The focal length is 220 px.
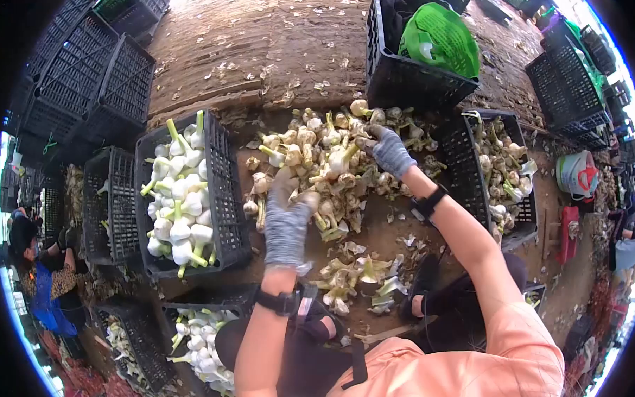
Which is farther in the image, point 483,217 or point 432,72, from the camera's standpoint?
point 483,217

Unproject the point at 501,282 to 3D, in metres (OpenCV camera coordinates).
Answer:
(0.270, 0.120, 0.213)

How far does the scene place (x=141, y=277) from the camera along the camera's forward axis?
0.741 m

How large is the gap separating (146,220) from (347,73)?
0.837 m

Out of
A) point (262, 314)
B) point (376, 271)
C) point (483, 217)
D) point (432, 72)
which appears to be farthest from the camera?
point (376, 271)

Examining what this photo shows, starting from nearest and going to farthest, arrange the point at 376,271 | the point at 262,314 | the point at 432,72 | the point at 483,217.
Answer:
1. the point at 262,314
2. the point at 432,72
3. the point at 483,217
4. the point at 376,271

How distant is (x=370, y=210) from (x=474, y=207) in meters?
0.354

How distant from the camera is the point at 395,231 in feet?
2.335

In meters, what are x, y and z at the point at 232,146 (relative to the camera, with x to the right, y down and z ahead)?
(-0.310, -0.191, 0.735)

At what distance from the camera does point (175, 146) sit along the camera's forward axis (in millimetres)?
533

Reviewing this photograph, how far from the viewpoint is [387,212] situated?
717mm

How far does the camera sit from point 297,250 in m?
0.284

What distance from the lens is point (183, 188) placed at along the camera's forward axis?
0.489 meters

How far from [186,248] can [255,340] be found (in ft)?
1.115

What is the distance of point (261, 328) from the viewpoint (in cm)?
26.0

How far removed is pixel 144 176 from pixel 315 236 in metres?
0.619

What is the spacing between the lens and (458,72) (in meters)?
0.418

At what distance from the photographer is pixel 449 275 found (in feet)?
2.128

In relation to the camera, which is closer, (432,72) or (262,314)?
(262,314)

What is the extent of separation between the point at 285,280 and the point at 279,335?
92mm

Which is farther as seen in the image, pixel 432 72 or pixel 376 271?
pixel 376 271

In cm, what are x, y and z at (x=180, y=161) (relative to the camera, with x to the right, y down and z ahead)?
(-39.1, -10.7, 52.3)

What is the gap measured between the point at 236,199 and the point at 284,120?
35.2cm
